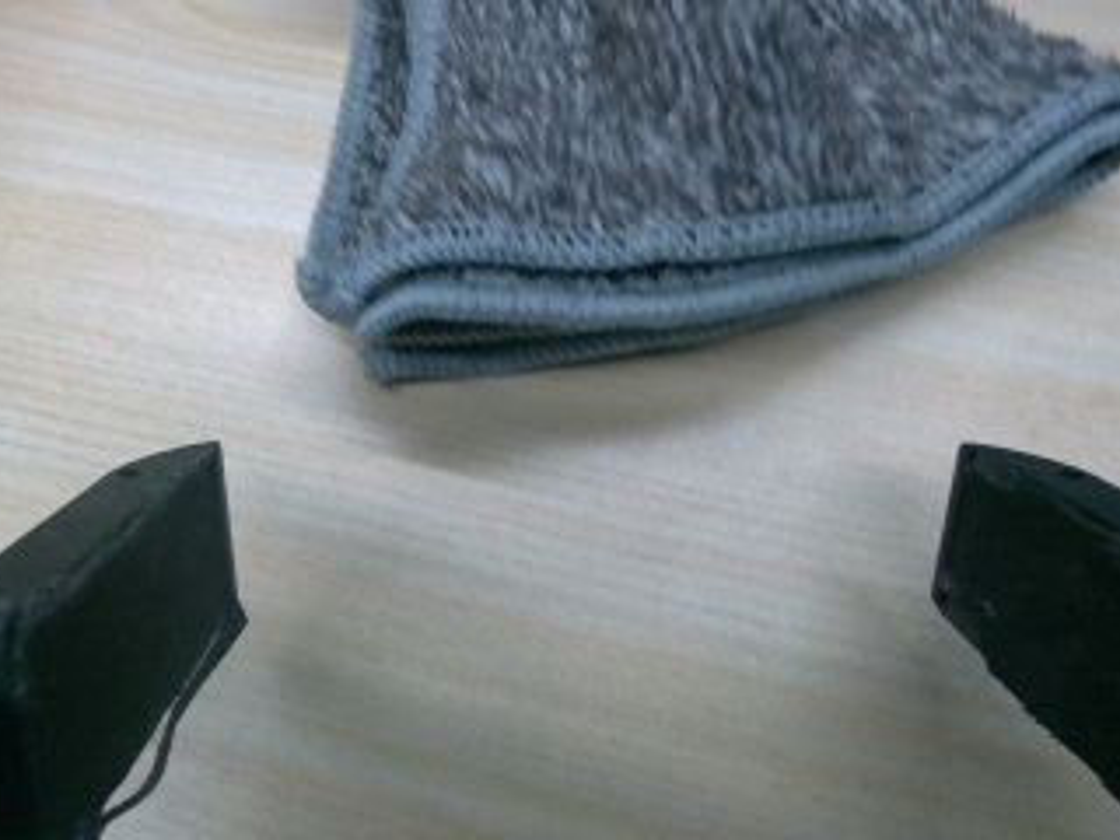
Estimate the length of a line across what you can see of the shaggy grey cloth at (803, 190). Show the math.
Actual size ≈ 12.9 cm
Opposite edges: (323, 190), (1079, 190)
Size in pixels = 1079 - 323 = 756 px
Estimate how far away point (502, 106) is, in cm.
11.4
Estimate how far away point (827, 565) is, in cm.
10.8
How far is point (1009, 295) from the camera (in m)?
0.128
